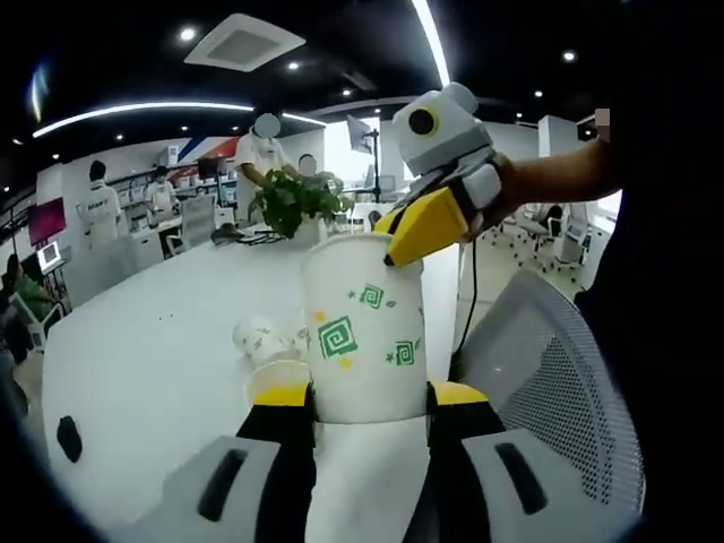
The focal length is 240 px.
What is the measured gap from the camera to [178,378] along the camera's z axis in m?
0.269

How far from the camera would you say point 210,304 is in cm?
49.2

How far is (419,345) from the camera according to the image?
0.339 ft

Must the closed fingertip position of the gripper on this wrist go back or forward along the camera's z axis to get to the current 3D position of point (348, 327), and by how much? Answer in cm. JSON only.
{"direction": "back", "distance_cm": 2.8}

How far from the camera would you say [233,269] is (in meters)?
0.703

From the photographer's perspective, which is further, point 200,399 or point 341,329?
point 200,399

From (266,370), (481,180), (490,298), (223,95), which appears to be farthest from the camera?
(223,95)

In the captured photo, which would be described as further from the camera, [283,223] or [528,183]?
[283,223]

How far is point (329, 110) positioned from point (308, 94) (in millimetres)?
901

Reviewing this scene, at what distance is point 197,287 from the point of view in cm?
58.1

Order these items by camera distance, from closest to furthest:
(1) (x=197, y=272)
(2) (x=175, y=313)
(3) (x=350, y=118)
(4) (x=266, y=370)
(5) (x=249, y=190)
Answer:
1. (4) (x=266, y=370)
2. (2) (x=175, y=313)
3. (1) (x=197, y=272)
4. (5) (x=249, y=190)
5. (3) (x=350, y=118)

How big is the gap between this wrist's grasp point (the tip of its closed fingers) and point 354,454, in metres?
0.167

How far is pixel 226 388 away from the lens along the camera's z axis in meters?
0.274

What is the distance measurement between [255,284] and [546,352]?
0.648 metres

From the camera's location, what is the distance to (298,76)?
10.278 feet

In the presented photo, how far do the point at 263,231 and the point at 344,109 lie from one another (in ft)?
16.990

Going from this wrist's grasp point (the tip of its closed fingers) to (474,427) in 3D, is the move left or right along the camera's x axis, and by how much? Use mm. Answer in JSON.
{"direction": "right", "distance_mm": 39}

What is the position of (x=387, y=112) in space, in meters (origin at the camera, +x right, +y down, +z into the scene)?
(0.510, -3.962, 5.007)

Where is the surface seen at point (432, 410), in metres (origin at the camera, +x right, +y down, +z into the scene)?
(0.026, 0.055, 0.081)

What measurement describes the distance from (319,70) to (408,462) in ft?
15.733

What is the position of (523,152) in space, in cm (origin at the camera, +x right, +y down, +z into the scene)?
(366.8, -280.0, 421.3)

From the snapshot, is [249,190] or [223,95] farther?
[223,95]

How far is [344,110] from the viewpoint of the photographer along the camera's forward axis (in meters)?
4.934

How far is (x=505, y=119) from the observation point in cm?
407.8

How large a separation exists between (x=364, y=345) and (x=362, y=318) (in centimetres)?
1.1

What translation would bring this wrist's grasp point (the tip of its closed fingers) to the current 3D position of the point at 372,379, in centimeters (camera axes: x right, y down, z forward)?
(0.5, -0.7, -3.5)

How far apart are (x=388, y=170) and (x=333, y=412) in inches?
235.04
